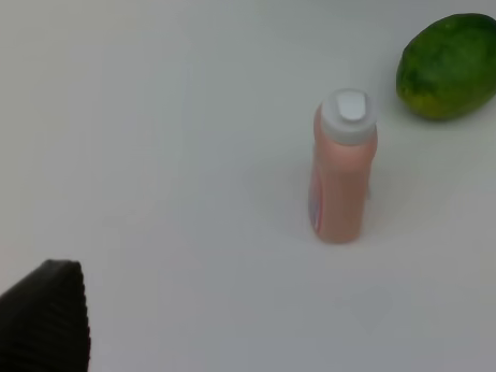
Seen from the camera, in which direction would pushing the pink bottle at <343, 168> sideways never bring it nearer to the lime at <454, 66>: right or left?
left
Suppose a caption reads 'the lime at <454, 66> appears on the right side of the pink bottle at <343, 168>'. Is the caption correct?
yes
